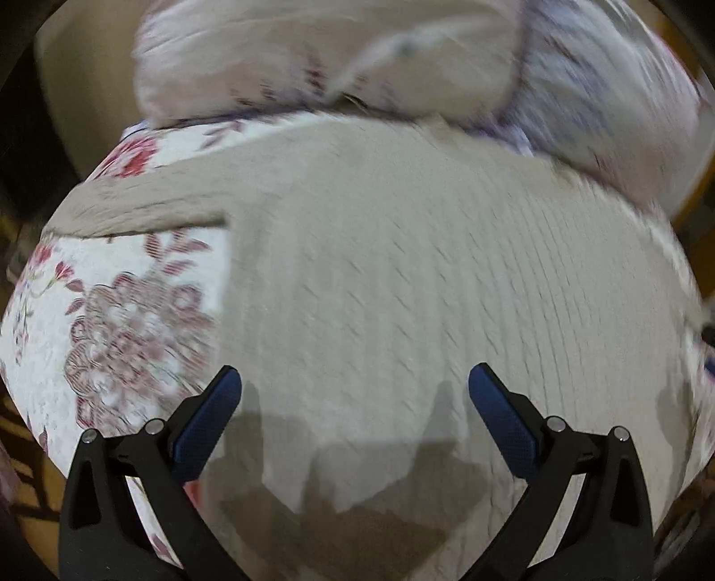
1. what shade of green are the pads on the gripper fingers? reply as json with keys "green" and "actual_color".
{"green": false, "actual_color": "dark blue"}
2. Could you check which is nearer to the camera, the point at (492, 86) or the point at (455, 270)?
The point at (455, 270).
3. distance from camera to the beige ribbed knit garment located at (402, 277) (centimeters)?
About 16.1 cm.
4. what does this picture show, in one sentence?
a gripper's two fingers are poised over a beige knit top laid out on flower-patterned fabric.
5. What's the depth to the point at (553, 297) (centimeters)?
About 16.5 cm.
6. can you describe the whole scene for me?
a beige knit garment is spread out on a white surface covered with a floral print fabric, with one sleeve stretched out to the left. pale, patterned pillow-like bundles sit behind it. two black gripper fingers with dark blue pads reach in from the bottom, and there's a shadow across the lower part of the garment.
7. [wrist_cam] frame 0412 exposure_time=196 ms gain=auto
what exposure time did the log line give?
196 ms
